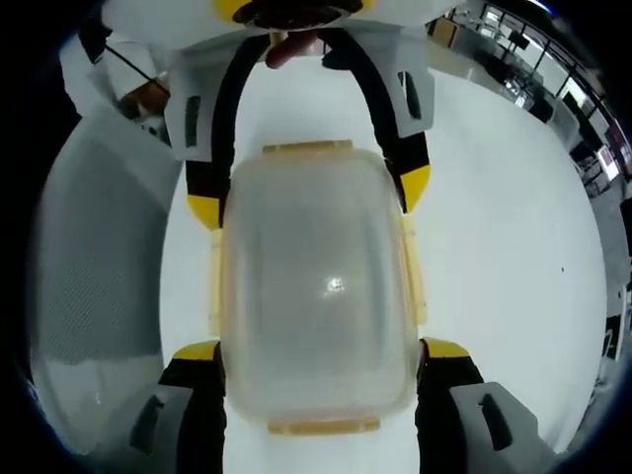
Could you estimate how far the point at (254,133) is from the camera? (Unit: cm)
About 23.4 centimetres
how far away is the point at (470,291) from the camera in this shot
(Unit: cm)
About 16.9 centimetres
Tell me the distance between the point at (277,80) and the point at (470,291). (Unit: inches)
About 16.4 inches
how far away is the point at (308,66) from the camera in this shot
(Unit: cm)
About 29.5 centimetres
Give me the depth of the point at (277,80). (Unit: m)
About 0.278 metres
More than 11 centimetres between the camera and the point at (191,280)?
Yep
